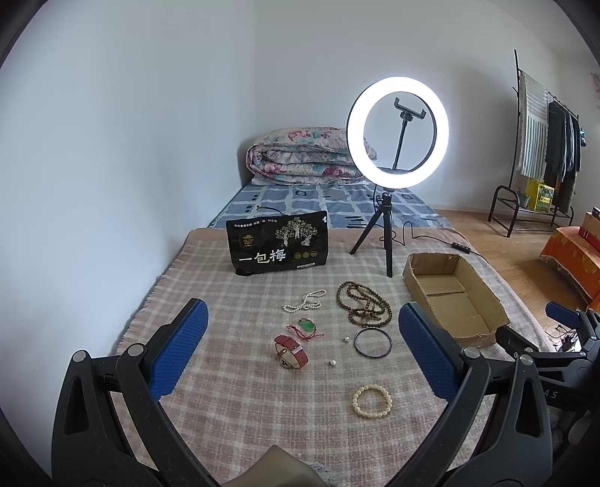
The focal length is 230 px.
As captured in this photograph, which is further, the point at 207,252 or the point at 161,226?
the point at 207,252

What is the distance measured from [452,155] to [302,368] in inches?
83.31

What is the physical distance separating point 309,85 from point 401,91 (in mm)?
1388

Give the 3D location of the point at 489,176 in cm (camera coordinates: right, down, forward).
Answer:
(189.4, -60.3, 169.2)

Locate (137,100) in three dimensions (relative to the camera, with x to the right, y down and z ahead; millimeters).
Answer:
(-387, -322, 372)

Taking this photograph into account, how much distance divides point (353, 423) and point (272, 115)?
5.957 ft

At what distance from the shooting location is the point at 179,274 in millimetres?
546

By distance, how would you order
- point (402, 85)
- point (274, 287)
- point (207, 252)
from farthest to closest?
point (207, 252)
point (274, 287)
point (402, 85)

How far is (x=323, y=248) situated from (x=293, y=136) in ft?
2.863

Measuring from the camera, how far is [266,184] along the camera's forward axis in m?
1.322

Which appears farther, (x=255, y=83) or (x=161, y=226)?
(x=255, y=83)

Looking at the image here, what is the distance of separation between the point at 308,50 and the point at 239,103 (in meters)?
0.766

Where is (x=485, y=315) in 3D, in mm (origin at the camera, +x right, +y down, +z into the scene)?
(406, 175, 366)

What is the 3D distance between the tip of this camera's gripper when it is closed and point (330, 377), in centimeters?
27.1

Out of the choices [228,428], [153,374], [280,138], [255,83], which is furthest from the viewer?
[255,83]

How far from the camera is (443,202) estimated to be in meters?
1.873

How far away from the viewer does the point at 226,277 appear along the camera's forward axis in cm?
54.6

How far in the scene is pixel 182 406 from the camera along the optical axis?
25.0 cm

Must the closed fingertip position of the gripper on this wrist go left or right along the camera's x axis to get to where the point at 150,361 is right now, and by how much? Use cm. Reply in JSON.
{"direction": "left", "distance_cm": 5.3}

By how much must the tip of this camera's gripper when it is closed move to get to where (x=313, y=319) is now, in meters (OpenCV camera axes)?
(0.025, 0.130, 0.304)

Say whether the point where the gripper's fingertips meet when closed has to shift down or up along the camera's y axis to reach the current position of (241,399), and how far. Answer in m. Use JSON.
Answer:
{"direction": "down", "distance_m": 0.213}

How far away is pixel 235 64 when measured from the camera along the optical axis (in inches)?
39.02

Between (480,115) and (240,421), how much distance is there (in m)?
2.527

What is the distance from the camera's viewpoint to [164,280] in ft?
1.685

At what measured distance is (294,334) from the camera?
15.78 inches

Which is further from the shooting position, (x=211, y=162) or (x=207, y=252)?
(x=211, y=162)

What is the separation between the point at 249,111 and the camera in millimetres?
1387
